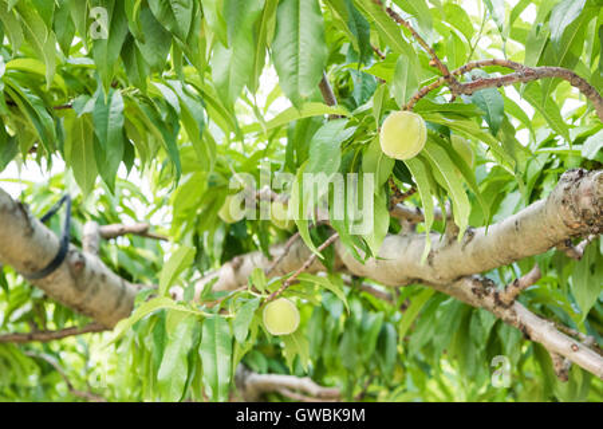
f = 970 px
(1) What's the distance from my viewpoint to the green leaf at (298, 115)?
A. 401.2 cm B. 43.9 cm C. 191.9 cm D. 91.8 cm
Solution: D
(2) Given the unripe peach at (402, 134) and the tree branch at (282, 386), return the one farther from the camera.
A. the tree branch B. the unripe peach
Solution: A
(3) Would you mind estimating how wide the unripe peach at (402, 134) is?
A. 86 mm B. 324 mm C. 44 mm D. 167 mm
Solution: C
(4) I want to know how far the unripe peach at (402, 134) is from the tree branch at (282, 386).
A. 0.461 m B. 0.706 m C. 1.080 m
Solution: C
